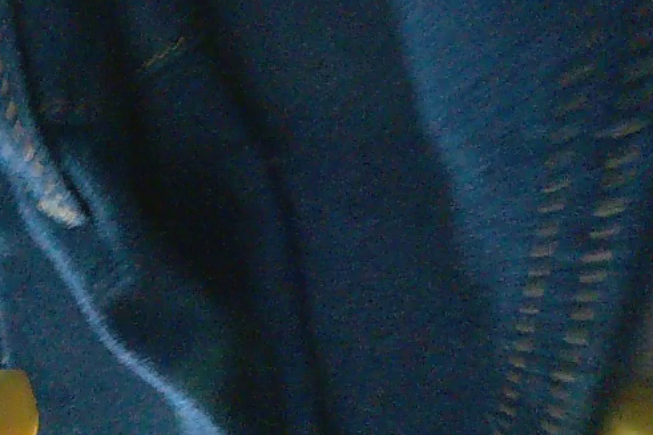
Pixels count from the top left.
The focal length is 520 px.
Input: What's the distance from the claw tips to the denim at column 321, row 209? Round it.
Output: 0.04 meters
